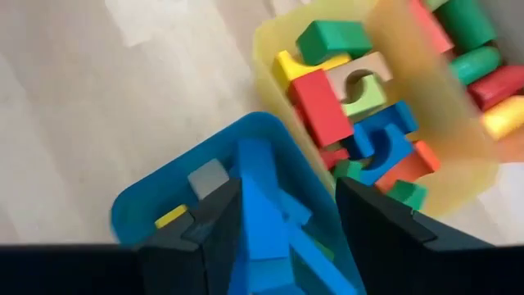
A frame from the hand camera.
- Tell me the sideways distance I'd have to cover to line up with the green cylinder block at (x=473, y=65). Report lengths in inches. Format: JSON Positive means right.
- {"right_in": 7.6}
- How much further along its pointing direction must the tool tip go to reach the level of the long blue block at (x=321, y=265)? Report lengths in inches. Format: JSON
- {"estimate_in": 2.3}
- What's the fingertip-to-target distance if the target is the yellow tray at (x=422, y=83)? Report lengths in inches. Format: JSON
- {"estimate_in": 7.3}
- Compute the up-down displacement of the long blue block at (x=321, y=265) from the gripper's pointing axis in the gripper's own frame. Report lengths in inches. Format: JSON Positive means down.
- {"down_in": 3.7}
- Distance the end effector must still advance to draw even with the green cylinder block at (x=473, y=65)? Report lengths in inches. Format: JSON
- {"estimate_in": 6.7}
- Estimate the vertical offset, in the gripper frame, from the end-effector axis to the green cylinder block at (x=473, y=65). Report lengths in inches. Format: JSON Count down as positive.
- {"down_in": -1.6}
